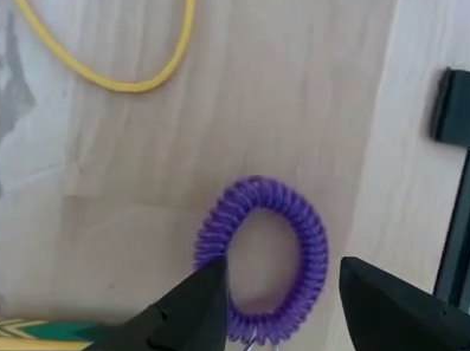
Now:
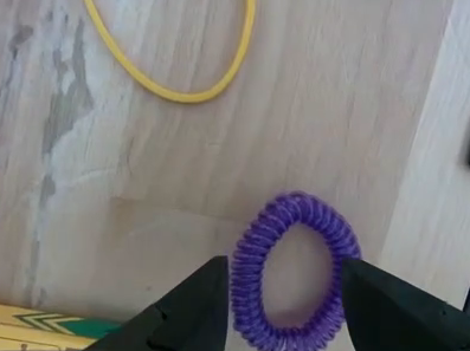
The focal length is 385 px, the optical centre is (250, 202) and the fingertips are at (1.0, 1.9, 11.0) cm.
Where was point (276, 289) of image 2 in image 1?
[241, 275]
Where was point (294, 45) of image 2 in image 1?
[240, 26]
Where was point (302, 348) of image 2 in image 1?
[273, 332]
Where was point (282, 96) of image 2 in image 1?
[233, 79]
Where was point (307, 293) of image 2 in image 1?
[274, 277]
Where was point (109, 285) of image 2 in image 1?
[70, 286]
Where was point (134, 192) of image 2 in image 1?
[87, 188]
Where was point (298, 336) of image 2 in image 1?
[269, 321]
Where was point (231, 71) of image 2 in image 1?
[176, 57]
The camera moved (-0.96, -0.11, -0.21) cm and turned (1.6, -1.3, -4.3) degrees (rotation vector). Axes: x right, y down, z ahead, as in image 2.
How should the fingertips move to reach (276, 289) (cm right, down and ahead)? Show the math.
In image 1: (241, 275)
Lens distortion: small
Corrected for the turn = (241, 275) rotated by (-1.6, 1.3, 4.3) degrees = (244, 286)
Shift in x = 244 - 276 = -32 px
Pixels from centre = 244 - 250 = -6 px
Depth = (focal length * move right - pixels from centre * move ahead) / shift = (385 * (-0.96) - (-6) * (-0.21)) / (-32) = (-369.6 - 1.26) / (-32) = -370.86 / (-32) = 11.6 cm
Right of the camera = (x - centre x) * depth / focal length = (276 - 250) * 11.6 / 385 = 0.8 cm
Down from the camera = (y - centre y) * depth / focal length = (289 - 202) * 11.6 / 385 = 2.6 cm
From the fingertips = (right, down, depth) - fingertips = (0.8, 2.6, 11.6) - (1.0, 1.9, 11.0) = (-0.2, 0.7, 0.6) cm
If I closed now, would that point be between the fingertips? yes
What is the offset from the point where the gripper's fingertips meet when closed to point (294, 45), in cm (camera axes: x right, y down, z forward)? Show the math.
In image 1: (240, 26)
Lens distortion: small
Corrected for the turn = (240, 26) rotated by (-1.6, 1.3, 4.3) degrees = (261, 39)
Shift in x = 261 - 294 = -33 px
Pixels from centre = 261 - 250 = 11 px
Depth = (focal length * move right - pixels from centre * move ahead) / shift = (385 * (-0.96) - 11 * (-0.21)) / (-33) = (-369.6 - (-2.31)) / (-33) = -367.29 / (-33) = 11.1 cm
Right of the camera = (x - centre x) * depth / focal length = (294 - 250) * 11.1 / 385 = 1.3 cm
Down from the camera = (y - centre y) * depth / focal length = (45 - 202) * 11.1 / 385 = -4.5 cm
From the fingertips = (right, down, depth) - fingertips = (1.3, -4.5, 11.1) - (1.0, 1.9, 11.0) = (0.3, -6.4, 0.1) cm
If I closed now, would that point be between the fingertips? no
